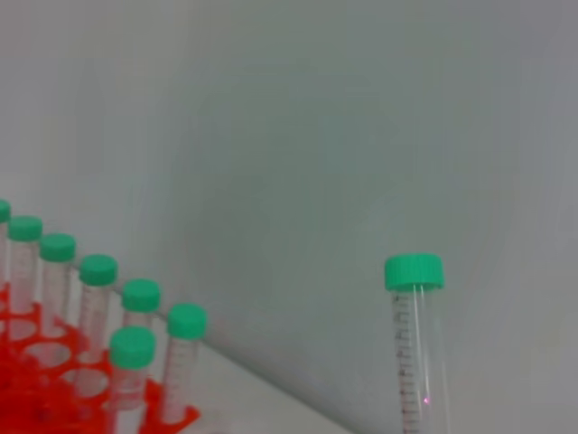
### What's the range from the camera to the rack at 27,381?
Roughly 13.7 inches from the viewpoint.

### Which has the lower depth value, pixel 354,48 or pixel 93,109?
That's pixel 354,48.

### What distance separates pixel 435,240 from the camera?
Around 15.0 inches.

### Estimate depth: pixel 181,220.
It's roughly 19.6 inches from the lens.

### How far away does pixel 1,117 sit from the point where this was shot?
About 23.5 inches from the camera.

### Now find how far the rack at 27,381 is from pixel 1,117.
Roughly 14.1 inches in a straight line.

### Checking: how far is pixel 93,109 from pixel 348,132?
That's roughly 10.5 inches.

